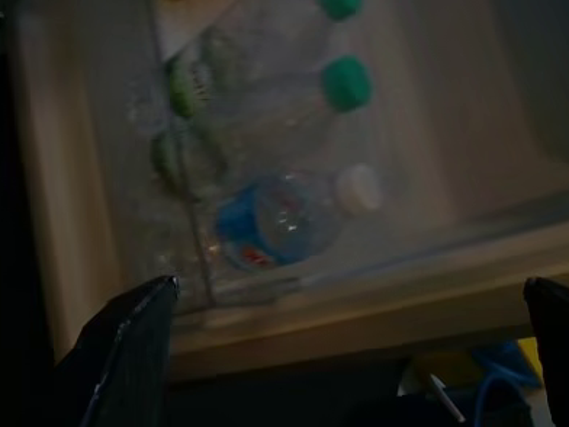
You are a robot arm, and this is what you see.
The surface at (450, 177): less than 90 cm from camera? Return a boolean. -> True
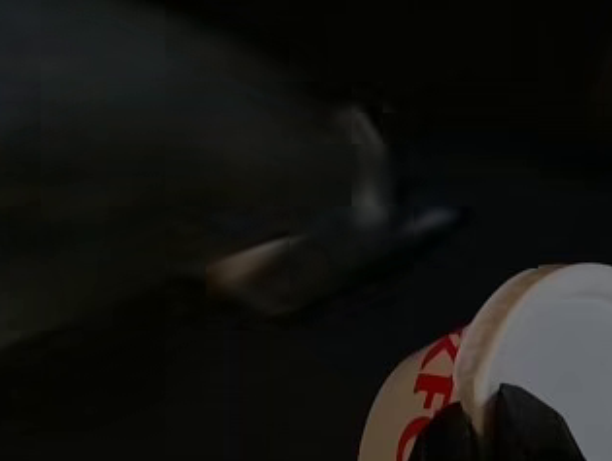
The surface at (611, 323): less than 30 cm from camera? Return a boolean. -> True
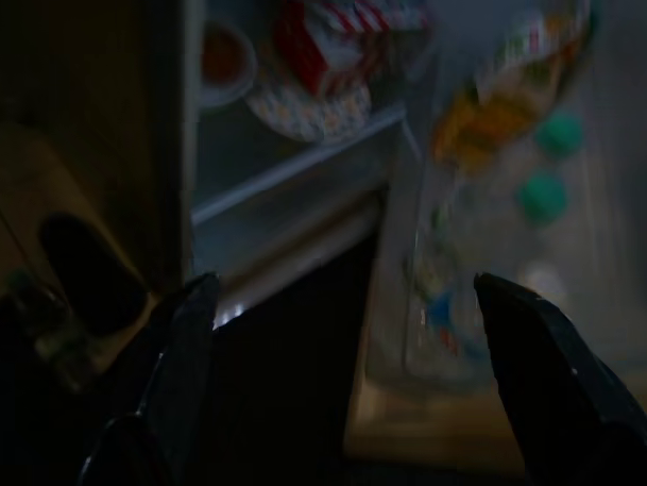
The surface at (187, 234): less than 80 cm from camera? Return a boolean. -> True
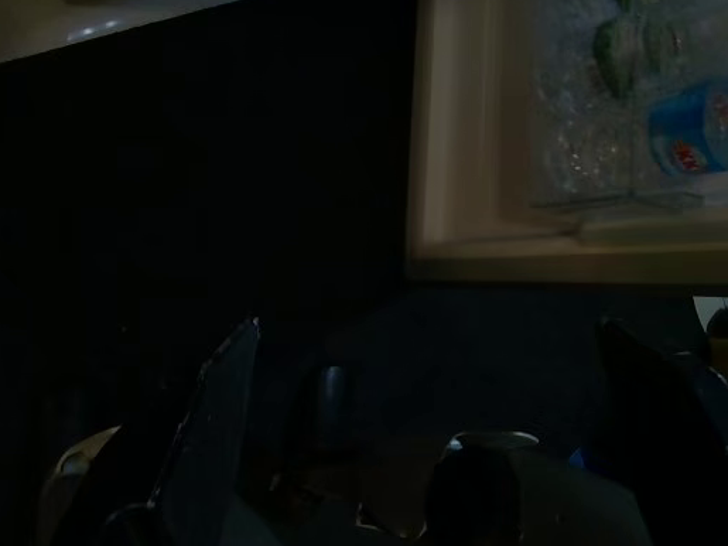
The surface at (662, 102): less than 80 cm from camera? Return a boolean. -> True
